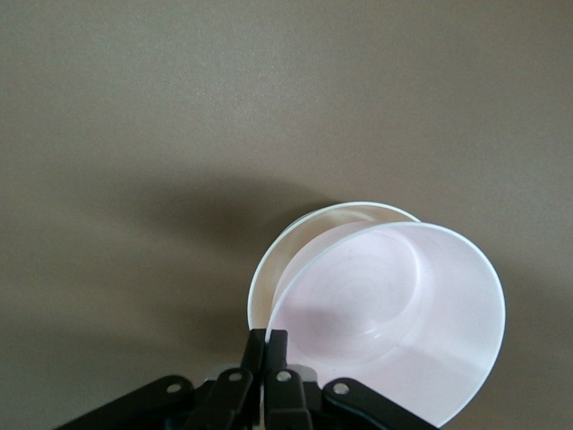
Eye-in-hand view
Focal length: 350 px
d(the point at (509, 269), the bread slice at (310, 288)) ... No bread slice in this image.
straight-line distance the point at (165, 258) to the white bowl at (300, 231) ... 8.7 cm.
